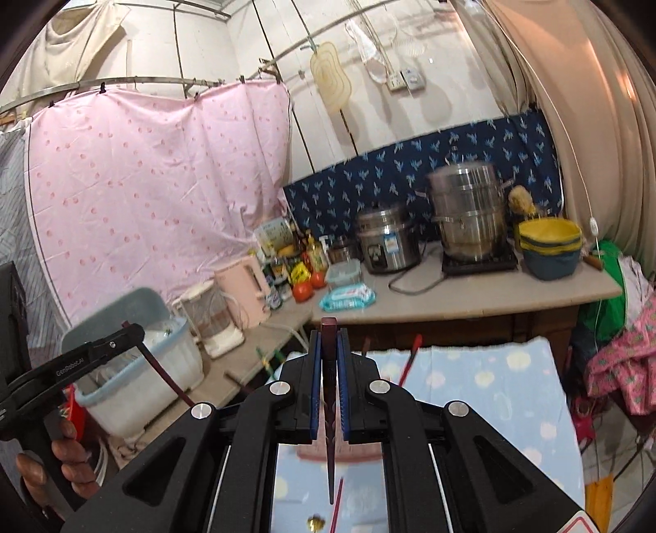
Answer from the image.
- At which pixel can you see a blue spotted tablecloth, and how far away, in cm?
- <492, 386>, 39.3 cm
- Which one is closer up, the counter at <472, 299> or pixel <287, 285>? Tell me briefly.
- Looks like the counter at <472, 299>.
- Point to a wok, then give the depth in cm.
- This image doesn't seem to have a wok in it.
